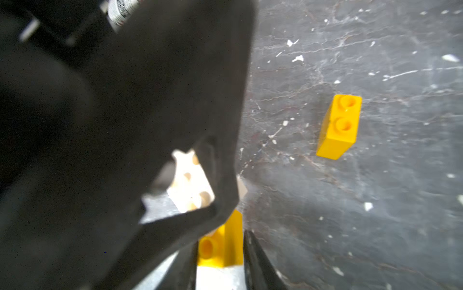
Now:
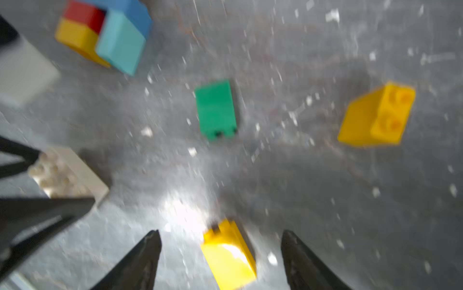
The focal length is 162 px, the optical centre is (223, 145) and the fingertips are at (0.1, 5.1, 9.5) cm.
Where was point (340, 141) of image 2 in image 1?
[318, 155]
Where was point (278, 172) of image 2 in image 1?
[261, 189]
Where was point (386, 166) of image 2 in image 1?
[373, 177]
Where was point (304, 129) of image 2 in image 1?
[283, 147]
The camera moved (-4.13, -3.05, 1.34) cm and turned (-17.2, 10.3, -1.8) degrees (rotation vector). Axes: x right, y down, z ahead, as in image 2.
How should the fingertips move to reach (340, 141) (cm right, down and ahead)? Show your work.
In image 1: (318, 155)
Lens distortion: small
Corrected for the turn = (318, 155) rotated by (17.2, -10.3, 1.8) degrees = (284, 109)
Disparity in x = 284 - 340 = -56 px
Pixels from centre = 284 - 223 = 61 px
Depth = (focal length × move right - pixels from centre × move ahead) / disparity = (162 × (-4.13) - 61 × 1.34) / (-56) = (-669.06 - 81.74) / (-56) = -750.8 / (-56) = 13.4 cm
Right of the camera = (x - centre x) × depth / focal length = (340 - 223) × 13.4 / 162 = 9.7 cm
Down from the camera = (y - centre y) × depth / focal length = (141 - 145) × 13.4 / 162 = -0.3 cm
From the fingertips = (right, down, depth) - fingertips = (9.7, -0.3, 13.4) - (0.1, 5.1, 9.5) = (9.6, -5.4, 3.9) cm
Would the fingertips close on that exact spot? no
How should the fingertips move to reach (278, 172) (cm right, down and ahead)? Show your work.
In image 1: (261, 189)
Lens distortion: small
Corrected for the turn = (261, 189) rotated by (17.2, -10.3, 1.8) degrees = (230, 139)
Disparity in x = 230 - 278 = -48 px
Pixels from centre = 230 - 223 = 7 px
Depth = (focal length × move right - pixels from centre × move ahead) / disparity = (162 × (-4.13) - 7 × 1.34) / (-48) = (-669.06 - 9.38) / (-48) = -678.44 / (-48) = 14.1 cm
Right of the camera ≈ 4.8 cm
Down from the camera ≈ 2.2 cm
From the fingertips = (right, down, depth) - fingertips = (4.8, 2.2, 14.1) - (0.1, 5.1, 9.5) = (4.7, -2.9, 4.6) cm
Would the fingertips close on that exact spot? no
